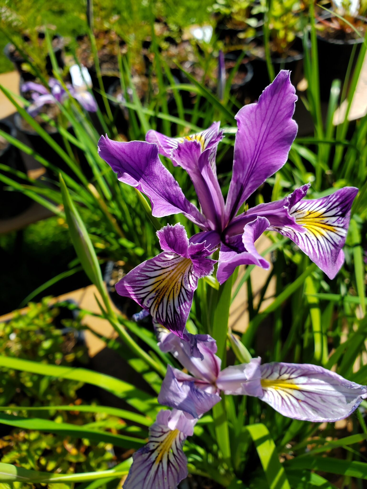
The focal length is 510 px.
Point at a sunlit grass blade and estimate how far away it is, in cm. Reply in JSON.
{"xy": [275, 304], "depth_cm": 21.2}
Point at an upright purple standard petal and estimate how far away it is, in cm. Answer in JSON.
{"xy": [262, 140], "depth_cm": 16.5}
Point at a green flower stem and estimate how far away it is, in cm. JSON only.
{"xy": [221, 353], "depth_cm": 18.8}
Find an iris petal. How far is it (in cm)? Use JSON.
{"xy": [322, 228], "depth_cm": 16.5}
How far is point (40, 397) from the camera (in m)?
0.27
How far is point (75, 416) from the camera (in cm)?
27.4
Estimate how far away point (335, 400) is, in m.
0.17
